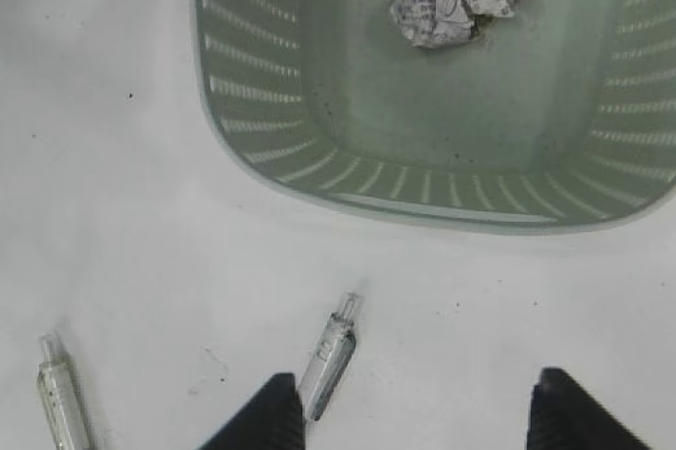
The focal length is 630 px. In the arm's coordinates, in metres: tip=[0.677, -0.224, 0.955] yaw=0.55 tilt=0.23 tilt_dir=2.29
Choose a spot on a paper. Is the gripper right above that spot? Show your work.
Paper: pixel (436, 8)
Spot straight below the gripper: (419, 240)
Gap right in the picture ≈ 0.007 m
Gap up in the picture ≈ 0.093 m
Picture right, in the arm's axes = (cos(yaw), sin(yaw)) = (cos(0.55), sin(0.55)) = (0.853, 0.523)
Picture up, in the arm's axes = (-sin(yaw), cos(yaw)) = (-0.523, 0.853)
Move = gap right × picture right + gap up × picture up = 0.007 × (0.853, 0.523) + 0.093 × (-0.523, 0.853) = (-0.043, 0.083) m
Target = tip + move = (0.677, -0.224) + (-0.043, 0.083) = (0.634, -0.141) m
Distance to move = √((-0.043)² + 0.083²) = 0.093 m
Lined up (within 0.02 m)? 0.093 ≥ 0.02, so no
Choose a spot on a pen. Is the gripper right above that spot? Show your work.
Pen: pixel (56, 383)
Spot straight below the gripper: (419, 240)
Gap right in the picture ≈ -0.158 m
Gap up in the picture ≈ -0.061 m
Picture right, in the arm's axes = (cos(yaw), sin(yaw)) = (cos(0.55), sin(0.55)) = (0.853, 0.523)
Picture up, in the arm's axes = (-sin(yaw), cos(yaw)) = (-0.523, 0.853)
Move = gap right × picture right + gap up × picture up = -0.158 × (0.853, 0.523) + (-0.061) × (-0.523, 0.853) = (-0.103, -0.135) m
Target = tip + move = (0.677, -0.224) + (-0.103, -0.135) = (0.574, -0.359) m
Distance to move = √((-0.103)² + (-0.135)²) = 0.170 m
Lined up (within 0.02 m)? 0.170 ≥ 0.02, so no
